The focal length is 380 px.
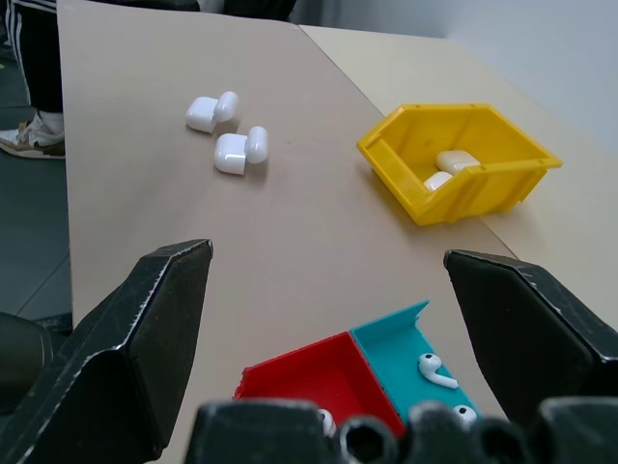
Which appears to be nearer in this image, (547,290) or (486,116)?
(547,290)

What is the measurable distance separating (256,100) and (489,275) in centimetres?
44.6

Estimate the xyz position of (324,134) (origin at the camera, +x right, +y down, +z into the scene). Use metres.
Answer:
(0.024, -0.115, 0.452)

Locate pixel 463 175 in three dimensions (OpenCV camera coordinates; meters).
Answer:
(0.138, -0.049, 0.331)

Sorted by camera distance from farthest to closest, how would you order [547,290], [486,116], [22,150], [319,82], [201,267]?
[22,150] > [319,82] > [486,116] > [201,267] > [547,290]

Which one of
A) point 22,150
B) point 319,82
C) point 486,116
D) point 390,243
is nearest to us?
point 390,243

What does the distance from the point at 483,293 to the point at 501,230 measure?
348 mm

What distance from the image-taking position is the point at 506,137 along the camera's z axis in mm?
417

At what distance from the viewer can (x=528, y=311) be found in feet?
0.22

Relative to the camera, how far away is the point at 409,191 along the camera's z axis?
0.35 meters

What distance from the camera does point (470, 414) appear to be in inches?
9.26

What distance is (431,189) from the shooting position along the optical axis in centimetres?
39.5

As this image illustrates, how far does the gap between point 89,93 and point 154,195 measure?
185mm

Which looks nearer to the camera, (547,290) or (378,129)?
(547,290)

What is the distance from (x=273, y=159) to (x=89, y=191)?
0.17m

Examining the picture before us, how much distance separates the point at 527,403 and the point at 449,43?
0.92 m

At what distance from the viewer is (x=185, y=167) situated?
1.185 feet

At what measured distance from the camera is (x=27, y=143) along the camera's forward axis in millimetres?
1149

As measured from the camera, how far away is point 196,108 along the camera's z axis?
15.48 inches

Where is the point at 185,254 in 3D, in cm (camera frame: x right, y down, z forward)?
(-2.6, 0.5, 8.2)

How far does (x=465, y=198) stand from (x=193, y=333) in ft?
1.06

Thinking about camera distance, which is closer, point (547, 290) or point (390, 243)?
point (547, 290)

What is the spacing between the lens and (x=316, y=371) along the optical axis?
0.23 m
